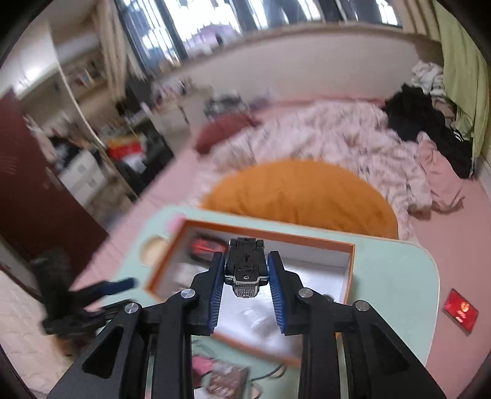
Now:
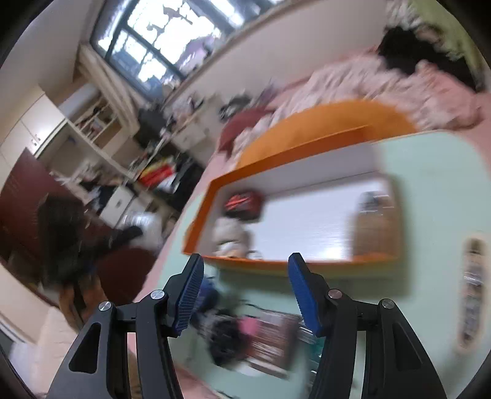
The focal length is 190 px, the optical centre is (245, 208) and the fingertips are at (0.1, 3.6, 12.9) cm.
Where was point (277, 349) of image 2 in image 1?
[228, 388]
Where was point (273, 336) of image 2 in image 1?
[224, 378]
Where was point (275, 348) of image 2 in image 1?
[225, 388]
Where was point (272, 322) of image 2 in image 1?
[223, 369]
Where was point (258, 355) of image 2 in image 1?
[209, 389]
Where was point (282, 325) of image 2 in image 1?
[232, 372]
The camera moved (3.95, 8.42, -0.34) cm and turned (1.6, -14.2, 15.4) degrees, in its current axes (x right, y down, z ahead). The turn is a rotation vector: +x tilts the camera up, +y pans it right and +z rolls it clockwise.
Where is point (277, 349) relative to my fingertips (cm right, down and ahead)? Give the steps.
In image 1: (228, 388)
Lens distortion: too large to triangulate
Estimated depth ≈ 13.9 cm
Right of the camera ≈ 3.0 cm
Down from the camera ≈ 13.0 cm
Offset = (right, down, depth) − fingertips = (3.0, 13.0, 13.9) − (0.1, 3.6, 12.9) = (2.9, 9.4, 1.0) cm
Would the fingertips close on that exact spot? no
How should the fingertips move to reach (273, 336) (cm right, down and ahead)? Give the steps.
In image 1: (224, 378)
Lens distortion: too large to triangulate
Estimated depth ≈ 14.9 cm
Right of the camera ≈ 2.7 cm
Down from the camera ≈ 12.1 cm
Offset = (right, down, depth) − fingertips = (2.7, 12.1, 14.9) − (0.1, 3.6, 12.9) = (2.6, 8.5, 2.0) cm
Would the fingertips close on that exact spot? no
